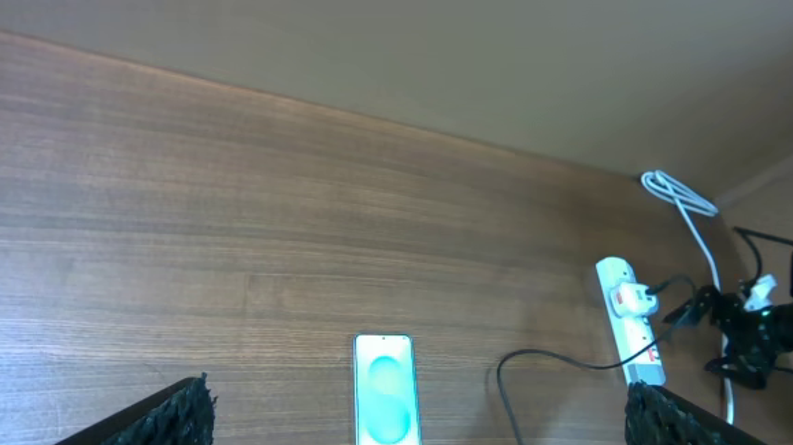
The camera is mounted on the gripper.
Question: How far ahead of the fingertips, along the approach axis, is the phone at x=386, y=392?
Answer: 30.1 cm

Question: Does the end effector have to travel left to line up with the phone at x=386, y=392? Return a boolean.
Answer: True

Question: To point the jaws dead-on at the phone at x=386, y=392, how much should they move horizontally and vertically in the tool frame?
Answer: Left: 4.6 cm, down: 29.0 cm

